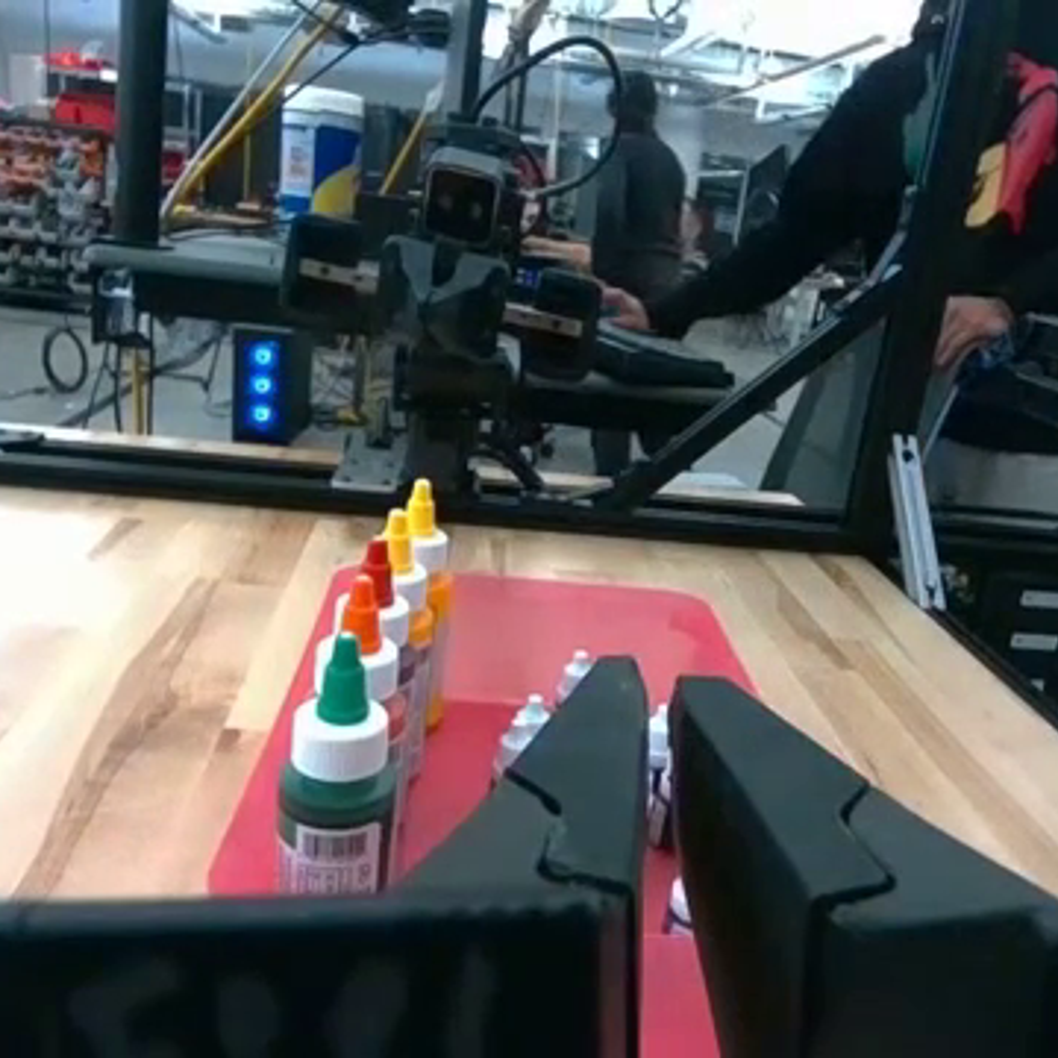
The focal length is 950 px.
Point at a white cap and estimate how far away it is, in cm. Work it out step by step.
Position in the image: (342, 753)
Edge pixels: (292, 742), (386, 742)
Span in pixels = 386 - 292 = 94 px
True span ≈ 2.6 cm
Depth = focal length × true span / span in pixels = 950 × 2.6 / 94 = 26.3 cm
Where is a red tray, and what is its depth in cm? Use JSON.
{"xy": [530, 621], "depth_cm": 52.9}
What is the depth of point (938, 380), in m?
0.769
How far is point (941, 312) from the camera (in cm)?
72.0
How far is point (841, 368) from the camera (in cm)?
77.4
